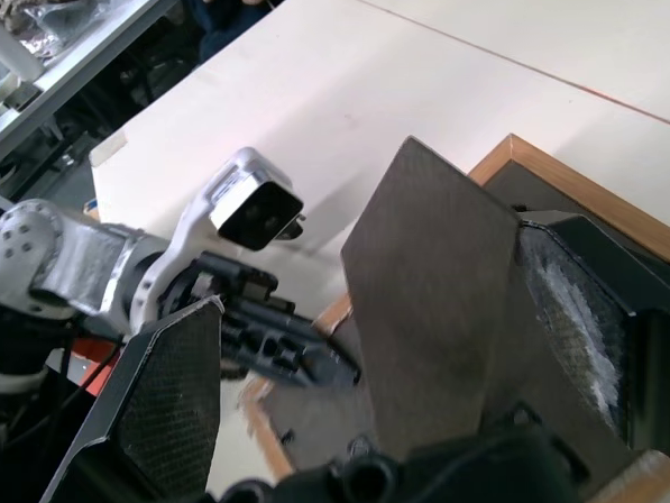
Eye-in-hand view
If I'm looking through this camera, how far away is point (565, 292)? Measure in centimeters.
7.8 centimeters
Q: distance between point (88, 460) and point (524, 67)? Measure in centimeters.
38.9 centimeters
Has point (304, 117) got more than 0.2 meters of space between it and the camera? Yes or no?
Yes
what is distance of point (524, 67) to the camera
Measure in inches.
13.9 inches
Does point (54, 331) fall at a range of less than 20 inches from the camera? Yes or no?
Yes
